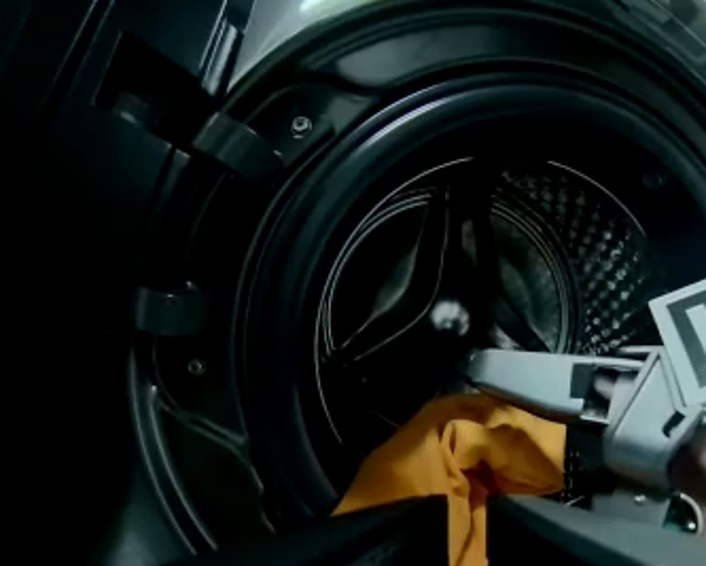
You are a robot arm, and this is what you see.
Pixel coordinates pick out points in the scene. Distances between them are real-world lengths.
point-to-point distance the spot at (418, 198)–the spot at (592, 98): 45 centimeters
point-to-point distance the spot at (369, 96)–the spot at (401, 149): 4 centimeters
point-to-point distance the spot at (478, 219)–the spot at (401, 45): 47 centimeters
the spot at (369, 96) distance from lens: 17 centimeters
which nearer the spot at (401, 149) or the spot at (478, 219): The spot at (401, 149)
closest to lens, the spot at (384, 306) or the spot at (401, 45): The spot at (401, 45)
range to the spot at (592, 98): 15 centimeters
